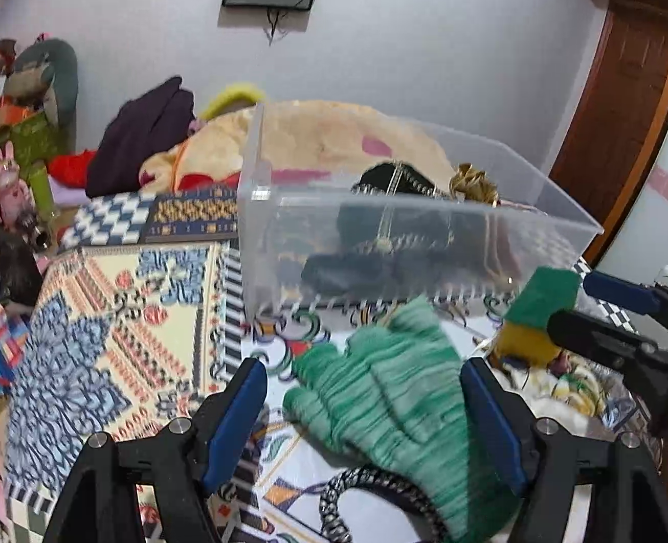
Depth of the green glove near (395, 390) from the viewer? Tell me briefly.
I'd estimate 4.5 inches.
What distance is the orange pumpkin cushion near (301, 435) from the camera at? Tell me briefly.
I can't find the orange pumpkin cushion in this picture.
